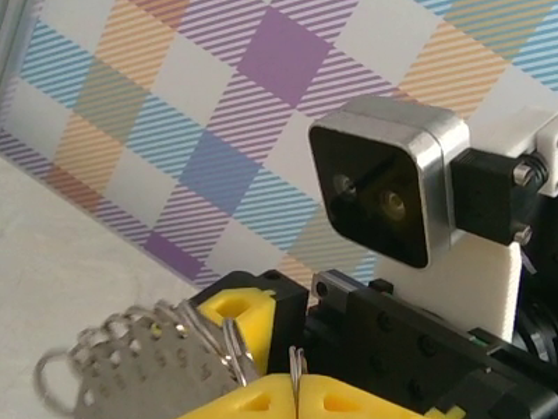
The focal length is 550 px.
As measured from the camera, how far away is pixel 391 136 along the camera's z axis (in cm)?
14.0

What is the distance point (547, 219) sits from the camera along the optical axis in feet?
0.67

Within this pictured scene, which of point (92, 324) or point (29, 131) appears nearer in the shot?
point (92, 324)

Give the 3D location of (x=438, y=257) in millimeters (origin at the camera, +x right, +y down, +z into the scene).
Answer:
(45, 13, 152)

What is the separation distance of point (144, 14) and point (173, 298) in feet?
1.15

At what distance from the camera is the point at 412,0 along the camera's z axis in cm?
58.7

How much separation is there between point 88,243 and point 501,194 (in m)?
0.61

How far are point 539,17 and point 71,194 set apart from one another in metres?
0.65

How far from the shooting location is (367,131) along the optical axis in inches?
5.72

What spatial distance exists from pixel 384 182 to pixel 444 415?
0.06 meters

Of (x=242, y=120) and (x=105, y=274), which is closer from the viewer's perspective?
(x=105, y=274)

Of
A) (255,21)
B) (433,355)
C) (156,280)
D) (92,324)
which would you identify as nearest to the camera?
(433,355)

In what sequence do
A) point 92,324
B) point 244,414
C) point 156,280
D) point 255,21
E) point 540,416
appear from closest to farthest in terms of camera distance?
point 244,414
point 540,416
point 92,324
point 255,21
point 156,280

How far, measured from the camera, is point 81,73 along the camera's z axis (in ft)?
2.40

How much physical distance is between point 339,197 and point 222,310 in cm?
5.3

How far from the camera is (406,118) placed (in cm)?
14.5

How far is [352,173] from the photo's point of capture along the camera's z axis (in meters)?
0.16

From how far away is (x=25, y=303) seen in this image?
1.840ft

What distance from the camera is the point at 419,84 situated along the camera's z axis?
0.62 meters

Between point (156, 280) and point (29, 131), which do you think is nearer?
point (156, 280)

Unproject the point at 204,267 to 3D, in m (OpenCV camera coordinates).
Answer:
(-0.105, 0.082, 0.785)

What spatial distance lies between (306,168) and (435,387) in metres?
0.54

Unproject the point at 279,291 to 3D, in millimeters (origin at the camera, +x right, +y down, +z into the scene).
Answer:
(0, 27, 185)
